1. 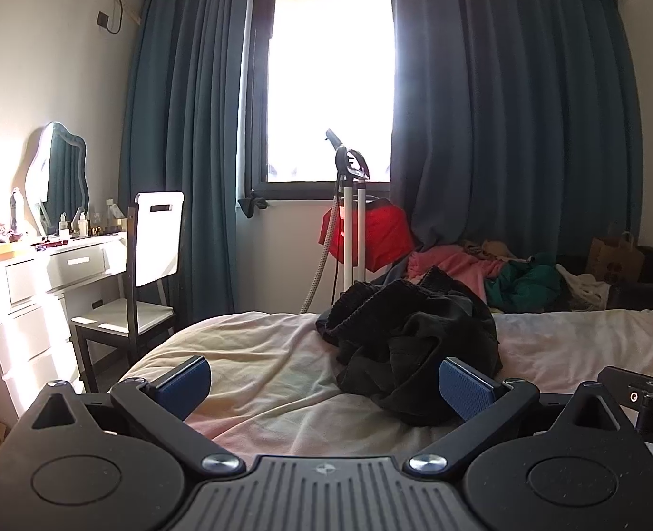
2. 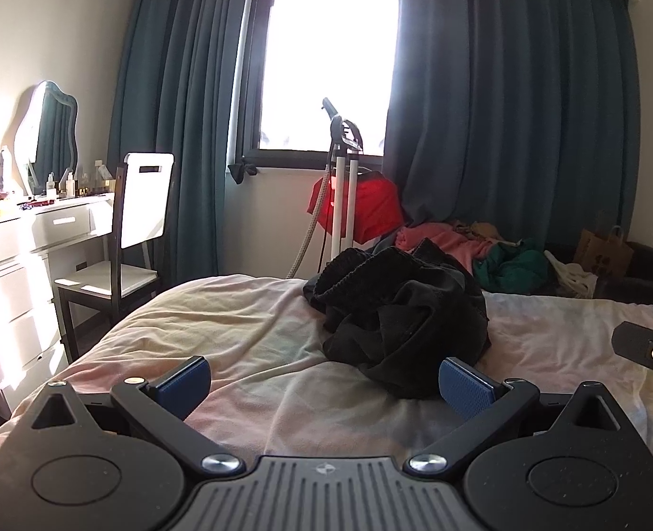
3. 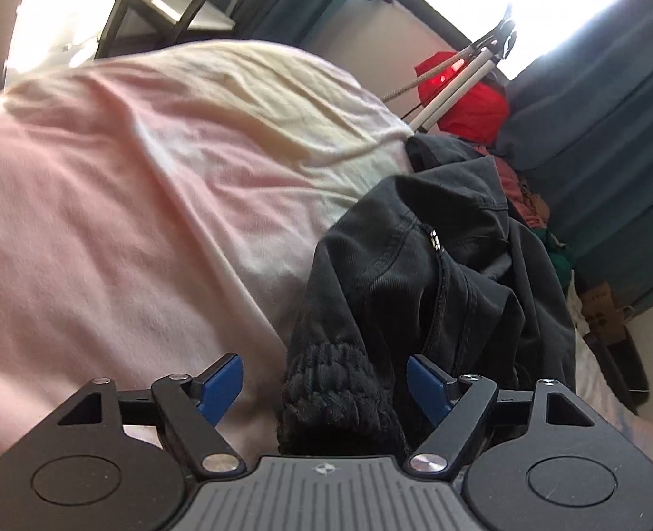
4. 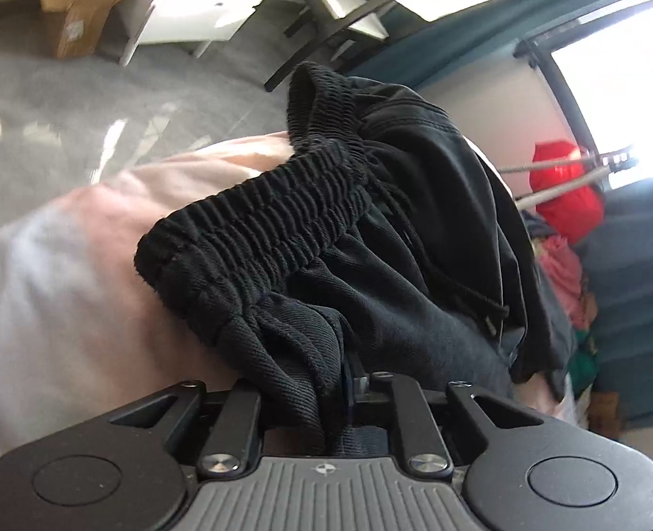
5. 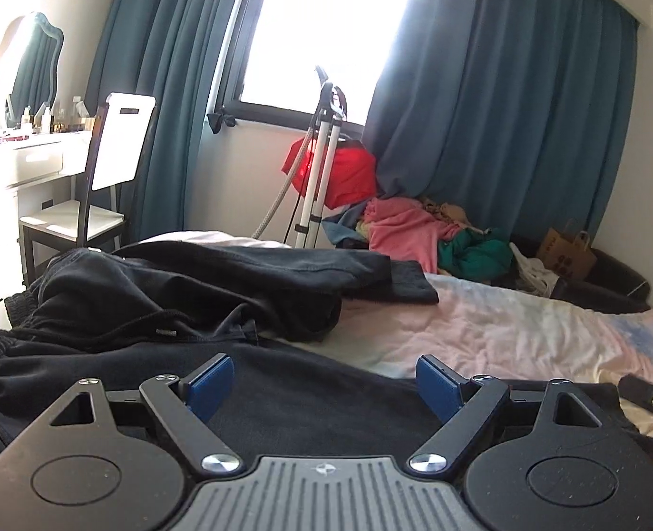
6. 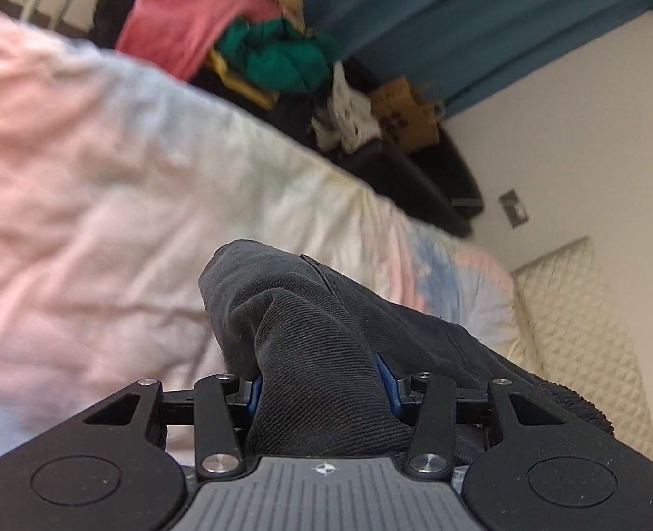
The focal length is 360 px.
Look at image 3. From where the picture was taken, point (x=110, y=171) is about 0.7 ft away.
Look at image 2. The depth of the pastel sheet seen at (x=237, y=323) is 1.8 ft.
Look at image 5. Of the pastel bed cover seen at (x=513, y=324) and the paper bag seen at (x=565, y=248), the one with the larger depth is the paper bag.
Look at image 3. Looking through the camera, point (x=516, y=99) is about 4.2 ft away.
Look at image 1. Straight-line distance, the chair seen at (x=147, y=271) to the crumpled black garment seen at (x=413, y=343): 3.9 ft.
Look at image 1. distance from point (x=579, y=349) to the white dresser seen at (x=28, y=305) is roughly 5.0 ft
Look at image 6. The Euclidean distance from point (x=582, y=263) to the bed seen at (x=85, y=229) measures 4.5 ft.
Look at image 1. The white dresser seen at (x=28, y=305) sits 2.8 ft from the camera.
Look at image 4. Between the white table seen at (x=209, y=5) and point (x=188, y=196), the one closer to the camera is point (x=188, y=196).
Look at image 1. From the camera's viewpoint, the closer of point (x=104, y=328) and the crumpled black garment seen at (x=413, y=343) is the crumpled black garment seen at (x=413, y=343).
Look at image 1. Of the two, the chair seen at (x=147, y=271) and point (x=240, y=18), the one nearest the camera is the chair seen at (x=147, y=271).
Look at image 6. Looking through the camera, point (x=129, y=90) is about 1.0 ft away.
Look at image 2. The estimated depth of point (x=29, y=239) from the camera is 2.9 ft.
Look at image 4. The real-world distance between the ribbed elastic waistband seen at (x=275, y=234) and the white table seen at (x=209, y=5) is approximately 3.3 ft.
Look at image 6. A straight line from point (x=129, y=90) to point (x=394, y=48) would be 4.5 ft long.
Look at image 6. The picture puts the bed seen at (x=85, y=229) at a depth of 0.8 ft.
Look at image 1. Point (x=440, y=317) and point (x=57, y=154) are 5.7 ft apart.
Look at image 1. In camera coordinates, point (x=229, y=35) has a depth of 5.4 ft.
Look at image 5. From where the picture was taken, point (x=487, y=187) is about 5.7 ft away.
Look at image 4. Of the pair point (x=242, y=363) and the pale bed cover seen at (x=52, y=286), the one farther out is the pale bed cover seen at (x=52, y=286).
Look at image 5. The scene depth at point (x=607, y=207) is 5.7 ft.
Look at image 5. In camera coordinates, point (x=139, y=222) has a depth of 5.6 ft.
